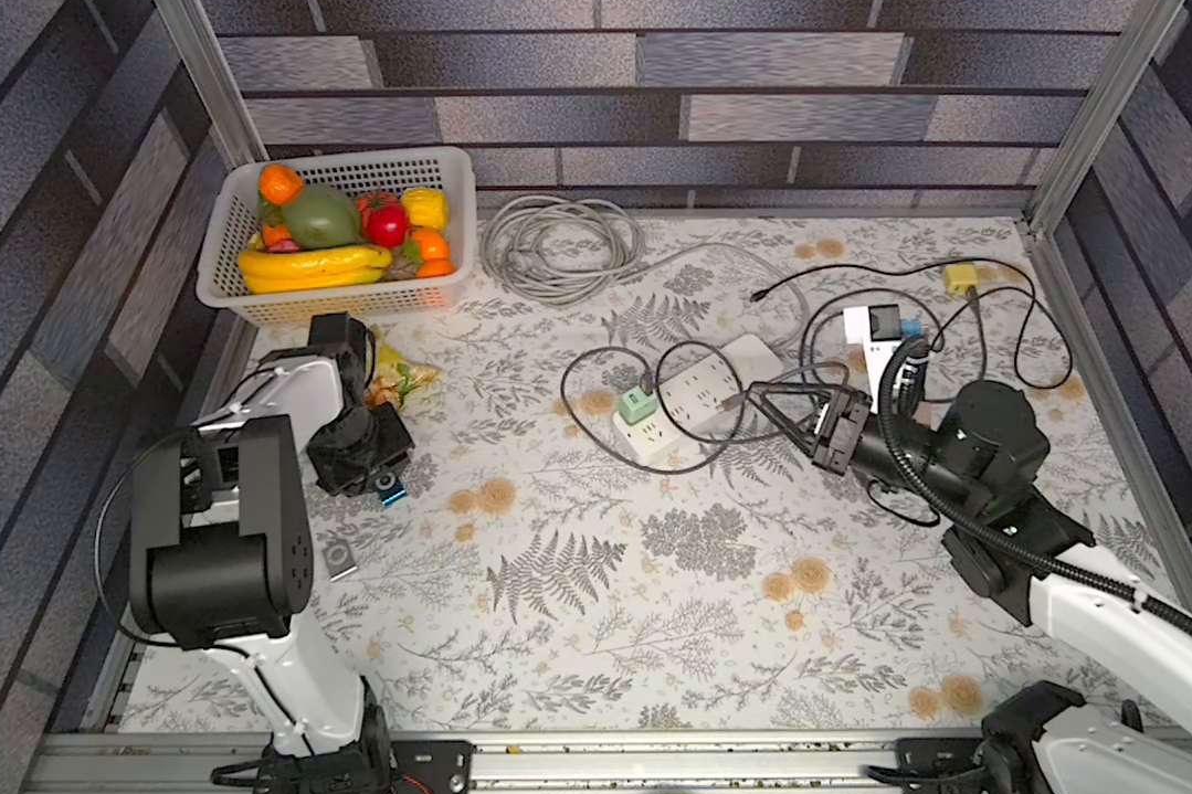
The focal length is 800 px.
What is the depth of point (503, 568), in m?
0.89
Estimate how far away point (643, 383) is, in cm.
93.5
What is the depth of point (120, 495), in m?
0.90
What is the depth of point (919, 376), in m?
0.69
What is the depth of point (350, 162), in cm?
117.0
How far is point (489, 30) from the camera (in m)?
1.04
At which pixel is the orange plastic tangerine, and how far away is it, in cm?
(282, 183), 110.7 cm
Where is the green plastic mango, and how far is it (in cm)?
(319, 216), 110.1 cm
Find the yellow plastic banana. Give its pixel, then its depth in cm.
(272, 270), 107.4 cm
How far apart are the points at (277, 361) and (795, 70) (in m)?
0.76
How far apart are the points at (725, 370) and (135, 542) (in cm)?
67.4
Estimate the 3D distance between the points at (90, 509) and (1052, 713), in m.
0.94
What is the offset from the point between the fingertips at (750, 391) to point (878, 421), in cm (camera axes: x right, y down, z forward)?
9.8, 1.8, -5.3
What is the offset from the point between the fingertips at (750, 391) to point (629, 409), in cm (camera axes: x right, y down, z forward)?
-10.7, 5.0, 22.6
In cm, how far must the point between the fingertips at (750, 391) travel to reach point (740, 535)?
27.6
